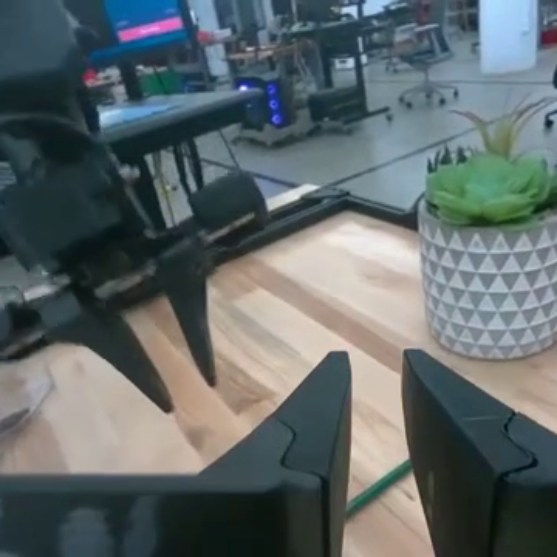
I want a half-size crop that excludes the green succulent. Which half do I discard, left or right? Right.
Imagine arms parked at each side of the frame. Which arm, left or right, would need to stretch less to reach the white patterned pot seen at <497, 269>? Right.
Which way should a virtual pan shift the view, right or left, so that the green succulent drifts toward the centre? Right.
